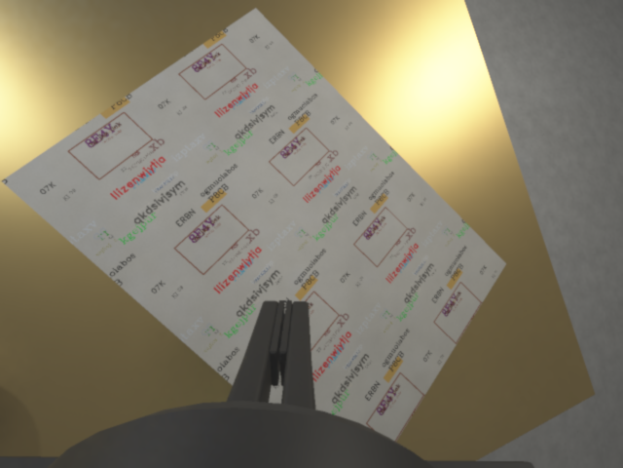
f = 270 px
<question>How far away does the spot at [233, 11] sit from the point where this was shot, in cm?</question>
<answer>21.2 cm</answer>
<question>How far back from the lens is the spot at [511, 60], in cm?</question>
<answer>131.1 cm</answer>
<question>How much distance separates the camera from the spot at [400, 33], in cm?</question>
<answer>24.8 cm</answer>
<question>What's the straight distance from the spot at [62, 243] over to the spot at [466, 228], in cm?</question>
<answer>28.9 cm</answer>
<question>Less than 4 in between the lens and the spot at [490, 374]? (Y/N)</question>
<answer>N</answer>
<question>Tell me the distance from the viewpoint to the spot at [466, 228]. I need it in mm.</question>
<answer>233 mm</answer>
